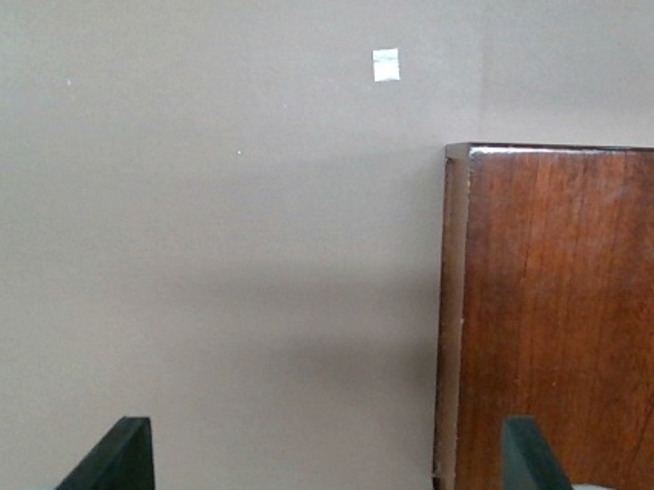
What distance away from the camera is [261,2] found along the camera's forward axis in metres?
0.563

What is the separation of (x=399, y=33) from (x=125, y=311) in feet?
1.285

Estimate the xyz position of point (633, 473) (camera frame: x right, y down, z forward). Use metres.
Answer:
(0.201, 0.150, 0.382)

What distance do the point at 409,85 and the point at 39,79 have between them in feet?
1.202

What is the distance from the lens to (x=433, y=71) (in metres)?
0.555

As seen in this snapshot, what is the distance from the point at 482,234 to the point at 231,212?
0.990 feet

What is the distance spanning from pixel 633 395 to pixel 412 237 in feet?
0.851

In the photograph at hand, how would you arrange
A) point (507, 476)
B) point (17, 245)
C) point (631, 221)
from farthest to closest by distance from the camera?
point (17, 245)
point (631, 221)
point (507, 476)

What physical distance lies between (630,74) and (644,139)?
6.3 centimetres

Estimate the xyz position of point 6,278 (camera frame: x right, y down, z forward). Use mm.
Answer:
(-329, 34, 636)

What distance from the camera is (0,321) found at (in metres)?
0.644

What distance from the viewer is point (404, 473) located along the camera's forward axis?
0.620 m

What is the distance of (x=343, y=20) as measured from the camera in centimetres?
55.7

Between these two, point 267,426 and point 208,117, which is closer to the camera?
point 208,117

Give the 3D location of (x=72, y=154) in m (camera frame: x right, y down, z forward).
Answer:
(-0.253, -0.091, 0.607)

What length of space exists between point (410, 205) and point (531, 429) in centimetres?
44.2

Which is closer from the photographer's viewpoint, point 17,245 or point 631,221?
point 631,221

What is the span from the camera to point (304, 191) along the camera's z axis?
1.926 feet

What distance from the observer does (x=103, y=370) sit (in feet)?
2.099

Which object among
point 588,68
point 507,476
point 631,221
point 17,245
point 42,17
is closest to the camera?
point 507,476

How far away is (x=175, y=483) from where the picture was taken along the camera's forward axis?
650mm

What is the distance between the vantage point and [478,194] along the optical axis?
364 mm

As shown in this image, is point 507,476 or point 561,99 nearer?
point 507,476
